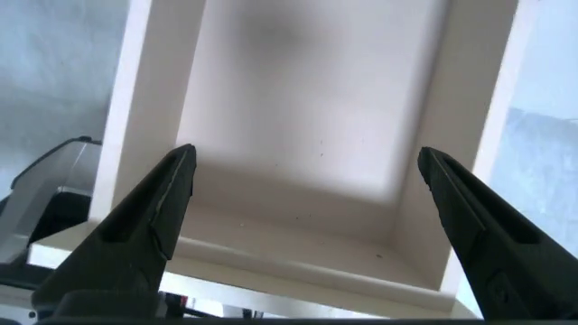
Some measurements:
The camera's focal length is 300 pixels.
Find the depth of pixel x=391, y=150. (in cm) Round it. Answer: 39 centimetres
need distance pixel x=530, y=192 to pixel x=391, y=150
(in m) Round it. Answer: 0.65 metres
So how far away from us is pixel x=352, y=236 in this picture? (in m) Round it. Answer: 0.39 metres
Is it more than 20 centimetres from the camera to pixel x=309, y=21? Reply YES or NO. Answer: YES
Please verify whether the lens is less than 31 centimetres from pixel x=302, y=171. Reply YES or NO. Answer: NO
